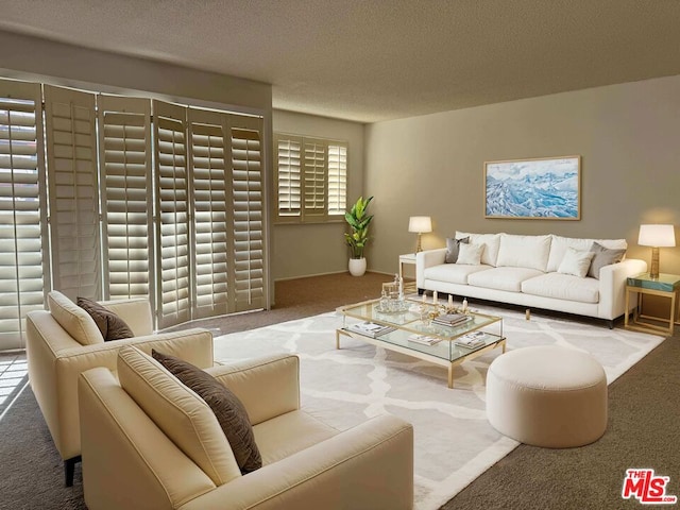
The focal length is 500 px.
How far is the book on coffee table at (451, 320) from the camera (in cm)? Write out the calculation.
Edge pixels: (433, 319), (471, 319)
Actual size ≈ 30.8 cm
Apparent size = 471 - 433 = 38 px
Distance = focal length · actual size / apparent size = 500 · 30.8 / 38 = 405.3 cm
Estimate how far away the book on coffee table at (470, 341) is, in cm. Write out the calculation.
Edge pixels: (455, 344), (486, 335)
Actual size ≈ 25.4 cm
Apparent size = √((486 - 455)² + (344 - 335)²) = 32 px
Distance = focal length · actual size / apparent size = 500 · 25.4 / 32 = 396.9 cm
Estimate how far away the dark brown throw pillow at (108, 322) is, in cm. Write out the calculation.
Edge pixels: (77, 298), (133, 336)
Actual size ≈ 38.6 cm
Apparent size = √((133 - 77)² + (336 - 298)²) = 68 px
Distance = focal length · actual size / apparent size = 500 · 38.6 / 68 = 283.8 cm
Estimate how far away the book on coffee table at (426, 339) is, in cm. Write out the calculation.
Edge pixels: (409, 336), (438, 343)
Actual size ≈ 22.4 cm
Apparent size = √((438 - 409)² + (343 - 336)²) = 30 px
Distance = focal length · actual size / apparent size = 500 · 22.4 / 30 = 373.3 cm
